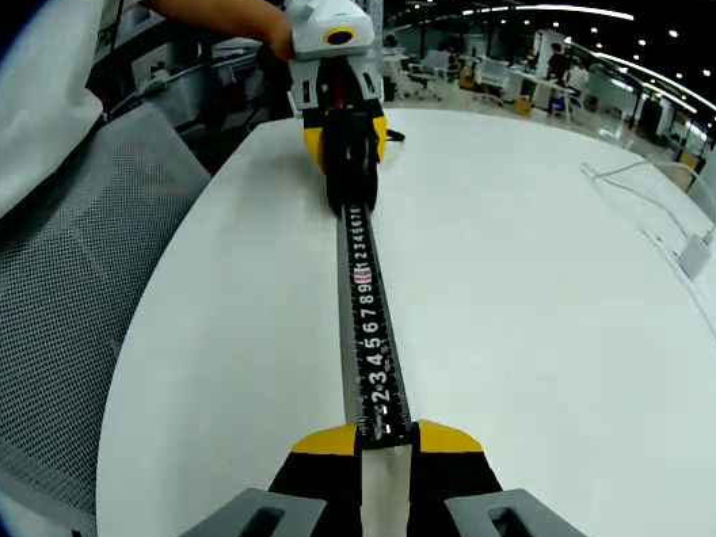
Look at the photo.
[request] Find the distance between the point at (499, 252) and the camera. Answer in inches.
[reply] 8 inches
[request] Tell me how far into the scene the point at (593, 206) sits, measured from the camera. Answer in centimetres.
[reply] 25 centimetres
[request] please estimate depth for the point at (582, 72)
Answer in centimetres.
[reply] 285 centimetres
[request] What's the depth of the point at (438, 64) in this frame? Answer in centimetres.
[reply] 378 centimetres
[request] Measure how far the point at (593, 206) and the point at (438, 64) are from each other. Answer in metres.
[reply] 4.97 metres
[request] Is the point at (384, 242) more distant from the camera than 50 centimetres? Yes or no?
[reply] no
